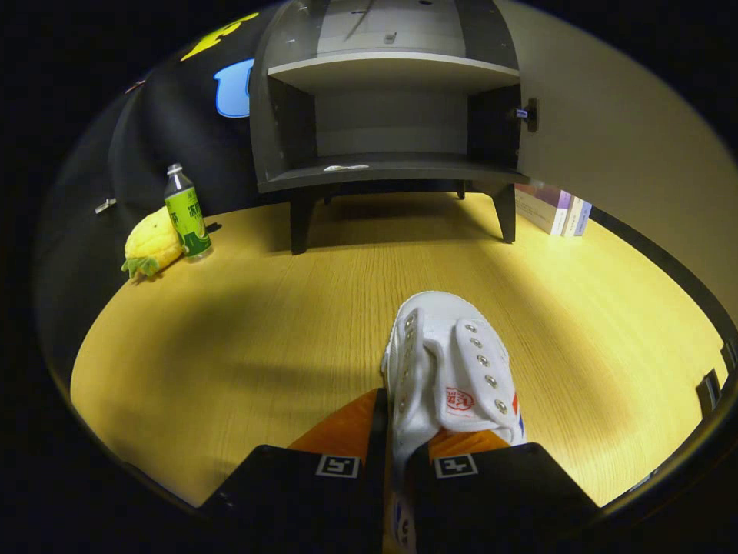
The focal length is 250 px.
When the wooden tabletop at (252, 338) and the white canvas shoe at (448, 372) are compared by distance to the camera, the closer is the white canvas shoe.
The camera is separated from the shoe cabinet at (390, 115) by 445 mm.
Measured in 3D, the distance from the white canvas shoe at (448, 372) to the wooden tabletop at (252, 338) is 190 mm.
Compared with point (533, 447), point (275, 138) is farther from the lens by 219 mm.
Point (507, 297) sits 242 mm from the camera.
Along the optical axis, point (393, 265) is offset behind point (374, 346) by 103 mm.
In camera coordinates, point (422, 216) has a depth of 444 mm.
